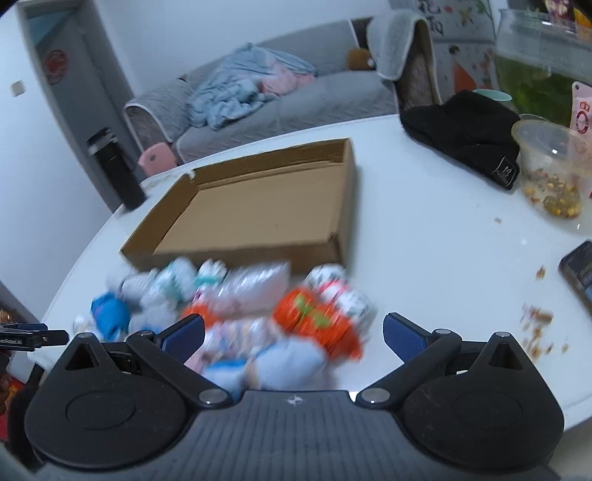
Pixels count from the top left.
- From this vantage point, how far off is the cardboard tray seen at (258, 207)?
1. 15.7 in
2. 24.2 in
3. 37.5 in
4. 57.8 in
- 1
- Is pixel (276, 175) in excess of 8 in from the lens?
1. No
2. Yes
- 2
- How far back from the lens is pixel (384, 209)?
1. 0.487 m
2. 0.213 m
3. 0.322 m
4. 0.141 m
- 3
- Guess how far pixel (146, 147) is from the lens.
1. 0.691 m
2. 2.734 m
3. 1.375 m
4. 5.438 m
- 3
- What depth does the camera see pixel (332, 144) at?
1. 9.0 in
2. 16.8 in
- 2
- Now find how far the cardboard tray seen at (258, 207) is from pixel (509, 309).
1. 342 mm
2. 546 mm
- 1
